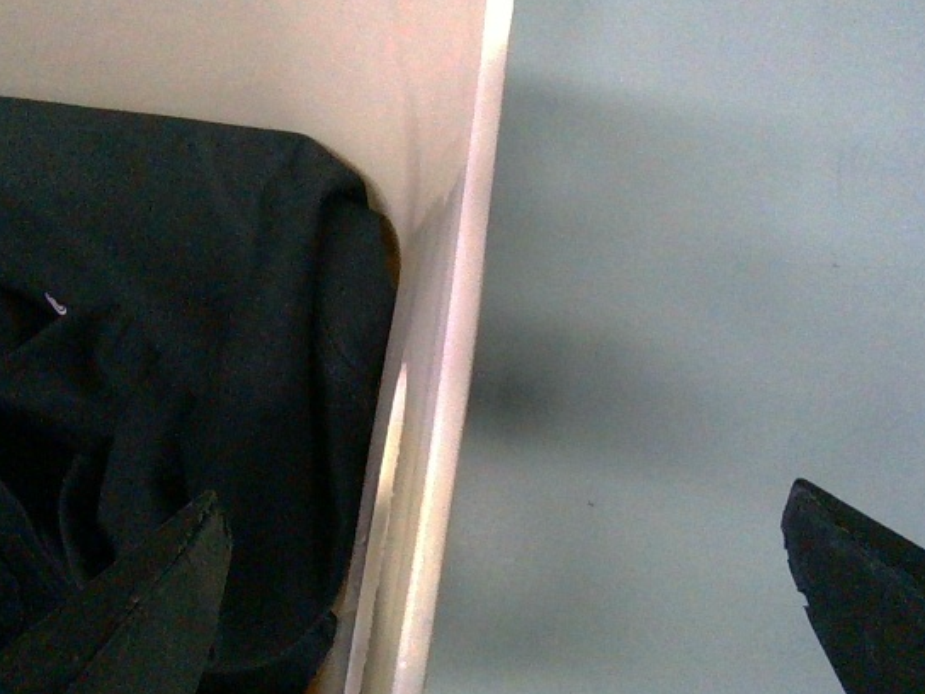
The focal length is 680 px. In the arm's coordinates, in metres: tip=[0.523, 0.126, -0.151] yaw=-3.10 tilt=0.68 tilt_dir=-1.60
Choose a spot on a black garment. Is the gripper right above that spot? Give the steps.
Black garment: at (158, 334)
Spot straight below the gripper: (424, 473)
Gap right in the image ≈ -0.087 m
Gap up in the image ≈ 0.044 m
Image right, in the arm's axes = (cos(yaw), sin(yaw)) = (cos(-3.10), sin(-3.10)) = (-0.999, -0.042)
Image up, in the arm's axes = (-sin(yaw), cos(yaw)) = (0.042, -0.999)
Move = gap right × image right + gap up × image up = -0.087 × (-0.999, -0.042) + 0.044 × (0.042, -0.999) = (0.089, -0.040) m
New position = tip + move = (0.523, 0.126) + (0.089, -0.040) = (0.612, 0.086) m
Distance to move = √(0.089² + (-0.040)²) = 0.098 m
Lined up (within 0.02 m)? 0.098 ≥ 0.02, so no
